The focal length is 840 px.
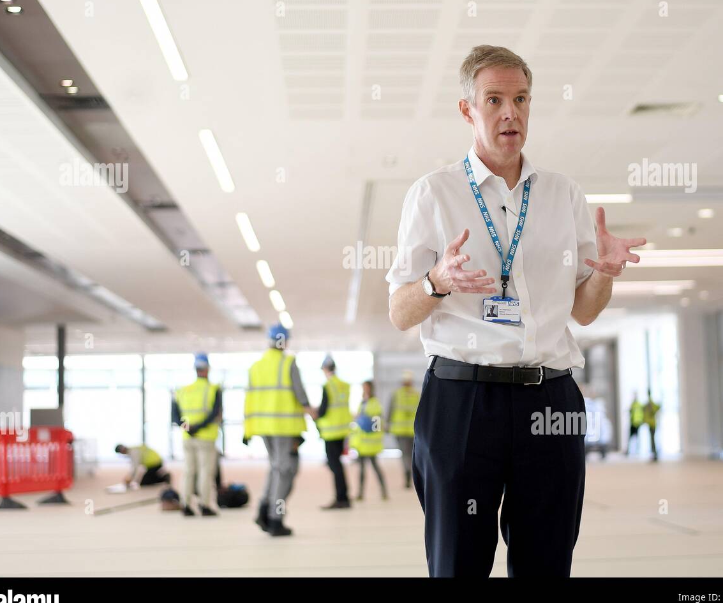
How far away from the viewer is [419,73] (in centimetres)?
764

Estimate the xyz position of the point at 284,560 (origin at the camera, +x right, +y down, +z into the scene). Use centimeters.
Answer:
(-54, 184, 604)

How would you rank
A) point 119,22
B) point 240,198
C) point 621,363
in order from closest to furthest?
point 119,22
point 240,198
point 621,363

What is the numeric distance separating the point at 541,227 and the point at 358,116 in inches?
275

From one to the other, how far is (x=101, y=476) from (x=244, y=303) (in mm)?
5961

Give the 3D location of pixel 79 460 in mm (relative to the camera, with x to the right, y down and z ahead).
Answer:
(-7438, 4189, 22476)

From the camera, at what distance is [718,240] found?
1540 centimetres

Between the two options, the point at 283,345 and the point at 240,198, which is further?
the point at 240,198

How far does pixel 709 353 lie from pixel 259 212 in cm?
1835

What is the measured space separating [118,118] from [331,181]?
3048 millimetres

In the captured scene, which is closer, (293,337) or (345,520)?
(345,520)

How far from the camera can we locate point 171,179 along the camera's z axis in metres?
11.0

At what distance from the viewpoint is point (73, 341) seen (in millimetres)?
30347

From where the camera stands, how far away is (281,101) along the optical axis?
27.4ft

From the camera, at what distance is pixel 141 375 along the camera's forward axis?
36.9 metres

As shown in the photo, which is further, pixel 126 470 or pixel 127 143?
pixel 126 470

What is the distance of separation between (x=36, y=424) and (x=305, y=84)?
1499 centimetres

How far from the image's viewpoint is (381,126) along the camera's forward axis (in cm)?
908

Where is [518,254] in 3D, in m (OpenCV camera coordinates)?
(0.37, -0.11, 1.98)

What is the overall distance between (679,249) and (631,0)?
35.0 feet

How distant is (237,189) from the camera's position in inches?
451

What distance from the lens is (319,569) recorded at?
5.55 meters

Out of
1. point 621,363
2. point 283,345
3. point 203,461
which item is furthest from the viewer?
point 621,363
